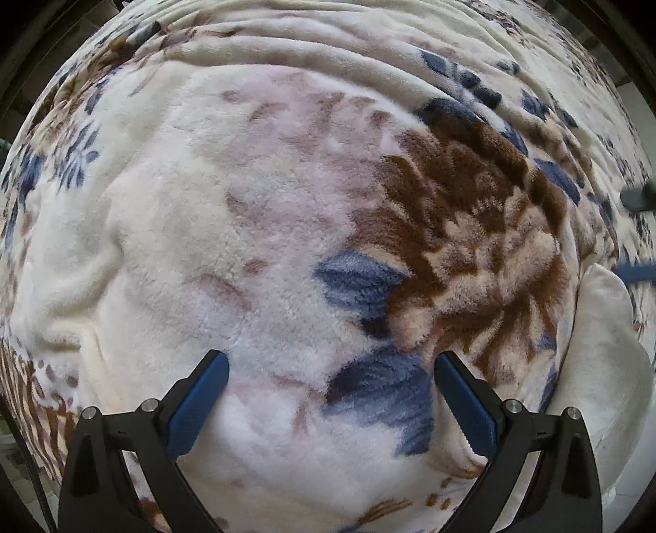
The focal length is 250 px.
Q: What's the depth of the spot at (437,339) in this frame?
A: roughly 10.8 centimetres
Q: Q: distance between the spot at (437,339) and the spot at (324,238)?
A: roughly 6.9 centimetres
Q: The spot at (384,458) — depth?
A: roughly 10.1 centimetres
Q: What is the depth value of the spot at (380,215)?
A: roughly 11.2 centimetres
